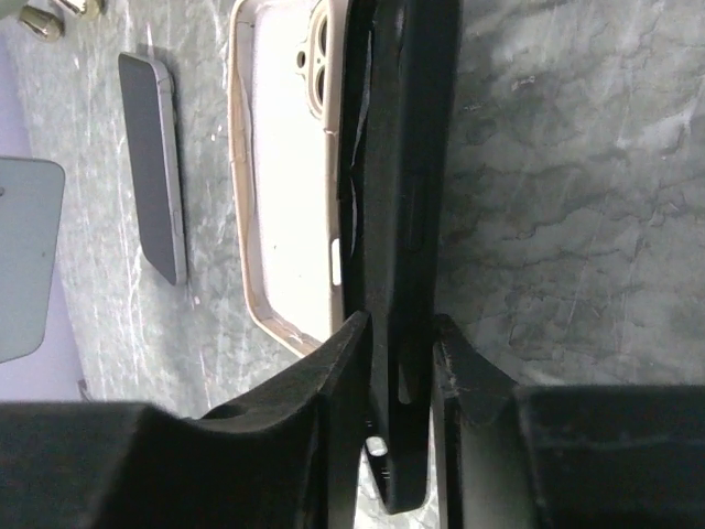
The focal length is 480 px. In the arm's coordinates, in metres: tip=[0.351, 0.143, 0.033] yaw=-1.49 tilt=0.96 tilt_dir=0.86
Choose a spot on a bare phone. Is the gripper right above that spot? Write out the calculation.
Bare phone: at (144, 76)
Spot straight below the gripper: (446, 306)
Gap right in the picture ≈ -0.223 m
Gap up in the picture ≈ 0.093 m
Picture right, in the arm's axes = (cos(yaw), sin(yaw)) = (cos(-1.49), sin(-1.49)) = (0.081, -0.997)
Picture up, in the arm's axes = (-sin(yaw), cos(yaw)) = (0.997, 0.081)
Move = gap right × picture right + gap up × picture up = -0.223 × (0.081, -0.997) + 0.093 × (0.997, 0.081) = (0.075, 0.230) m
New position = tip + move = (0.351, 0.143) + (0.075, 0.230) = (0.426, 0.373) m
Length of the move = √(0.075² + 0.230²) = 0.242 m
Lined up (within 0.02 m)? 0.242 ≥ 0.02, so no
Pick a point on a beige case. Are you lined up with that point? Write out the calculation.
Beige case: at (283, 30)
Spot straight below the gripper: (446, 306)
Gap right in the picture ≈ -0.081 m
Gap up in the picture ≈ 0.099 m
Picture right, in the arm's axes = (cos(yaw), sin(yaw)) = (cos(-1.49), sin(-1.49)) = (0.081, -0.997)
Picture up, in the arm's axes = (-sin(yaw), cos(yaw)) = (0.997, 0.081)
Move = gap right × picture right + gap up × picture up = -0.081 × (0.081, -0.997) + 0.099 × (0.997, 0.081) = (0.092, 0.089) m
New position = tip + move = (0.351, 0.143) + (0.092, 0.089) = (0.443, 0.232) m
Length of the move = √(0.092² + 0.089²) = 0.128 m
Lined up (within 0.02 m)? 0.128 ≥ 0.02, so no
